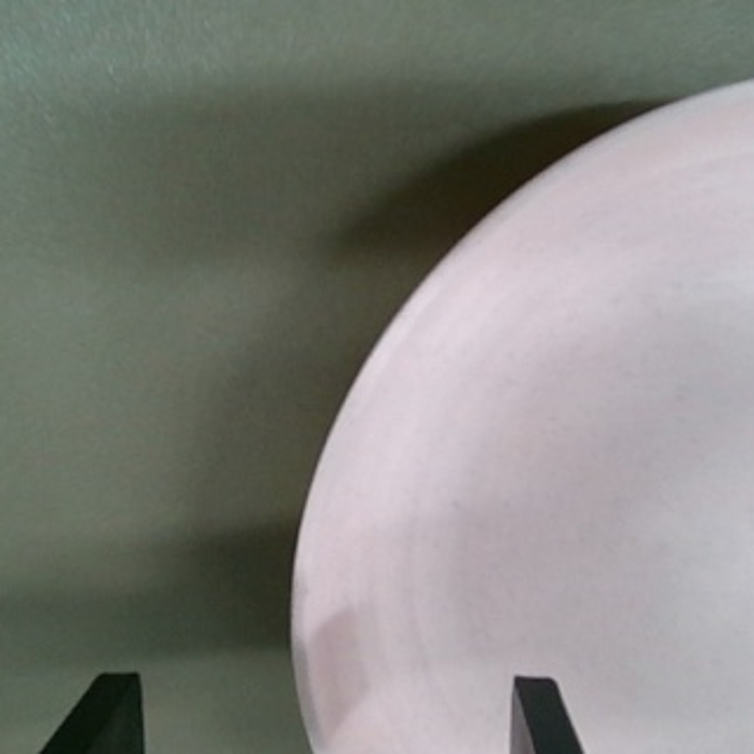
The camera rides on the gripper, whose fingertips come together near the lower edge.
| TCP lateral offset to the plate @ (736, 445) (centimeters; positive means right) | +8.7 |
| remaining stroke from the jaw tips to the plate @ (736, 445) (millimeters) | 37 |
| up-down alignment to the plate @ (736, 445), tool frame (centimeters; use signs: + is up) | +5.1 |
